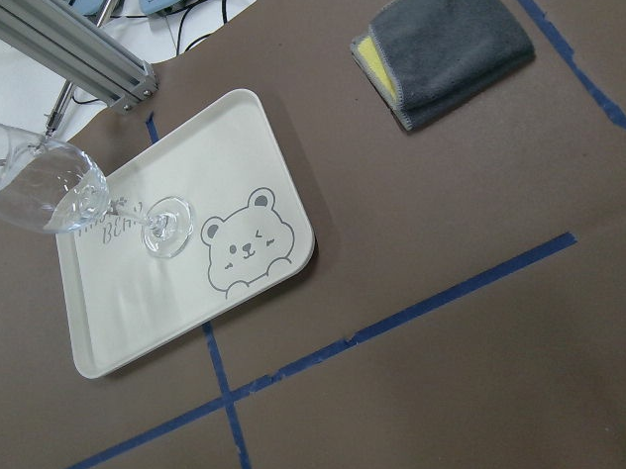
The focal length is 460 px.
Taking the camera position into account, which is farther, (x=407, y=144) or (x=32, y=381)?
(x=32, y=381)

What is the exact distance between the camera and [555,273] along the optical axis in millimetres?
337

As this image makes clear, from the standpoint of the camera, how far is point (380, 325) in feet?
1.253

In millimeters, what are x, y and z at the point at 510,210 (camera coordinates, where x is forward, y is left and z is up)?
(361, -156, 19)

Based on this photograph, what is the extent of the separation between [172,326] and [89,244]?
0.170m

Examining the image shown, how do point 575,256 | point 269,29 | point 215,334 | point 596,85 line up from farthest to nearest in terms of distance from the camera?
1. point 269,29
2. point 215,334
3. point 596,85
4. point 575,256

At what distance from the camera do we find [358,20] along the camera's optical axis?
0.466 meters

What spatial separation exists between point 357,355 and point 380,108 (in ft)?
0.746

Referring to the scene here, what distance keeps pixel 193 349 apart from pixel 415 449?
0.748ft

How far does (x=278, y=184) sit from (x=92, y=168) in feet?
0.549

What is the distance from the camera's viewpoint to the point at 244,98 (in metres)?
0.498

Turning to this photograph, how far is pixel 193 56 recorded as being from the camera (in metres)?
0.554

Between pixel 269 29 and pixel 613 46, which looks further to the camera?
pixel 269 29

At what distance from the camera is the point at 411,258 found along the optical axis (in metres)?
0.384

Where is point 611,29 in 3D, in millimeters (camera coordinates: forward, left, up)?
(361, -237, 164)

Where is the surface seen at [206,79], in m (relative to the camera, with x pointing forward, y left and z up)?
(0.536, 0.125, 0.182)

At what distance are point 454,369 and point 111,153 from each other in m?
0.471

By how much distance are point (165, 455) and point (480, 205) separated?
1.211 ft

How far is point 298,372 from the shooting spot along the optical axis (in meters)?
0.402

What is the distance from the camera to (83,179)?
38.0 centimetres

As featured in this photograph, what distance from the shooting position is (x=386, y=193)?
40.8 centimetres

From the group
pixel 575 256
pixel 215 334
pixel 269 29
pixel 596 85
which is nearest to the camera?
pixel 575 256

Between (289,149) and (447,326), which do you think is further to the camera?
(289,149)
